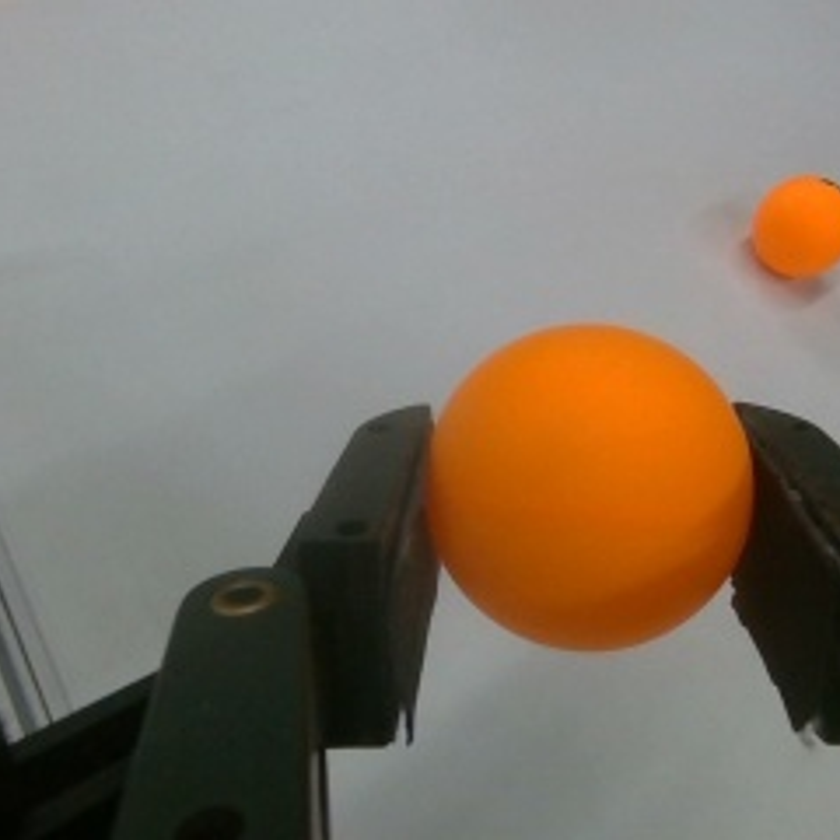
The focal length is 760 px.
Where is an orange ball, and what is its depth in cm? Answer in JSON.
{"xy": [593, 474], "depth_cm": 6.7}
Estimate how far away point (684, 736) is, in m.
0.204
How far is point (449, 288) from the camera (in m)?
0.266
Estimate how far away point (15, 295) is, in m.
0.217
